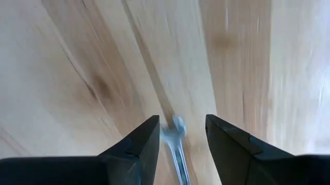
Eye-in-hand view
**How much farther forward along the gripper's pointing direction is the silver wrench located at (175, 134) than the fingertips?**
3.0 centimetres.

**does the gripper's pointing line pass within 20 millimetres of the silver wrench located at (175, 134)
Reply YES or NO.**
NO.

